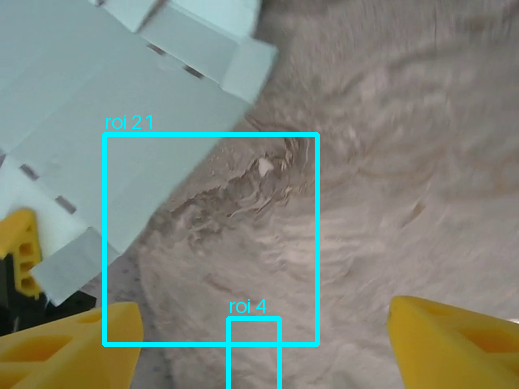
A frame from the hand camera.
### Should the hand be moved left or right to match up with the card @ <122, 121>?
left

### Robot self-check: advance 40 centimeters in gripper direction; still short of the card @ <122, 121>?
nope

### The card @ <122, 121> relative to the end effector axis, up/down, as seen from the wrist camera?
1.9 centimeters up

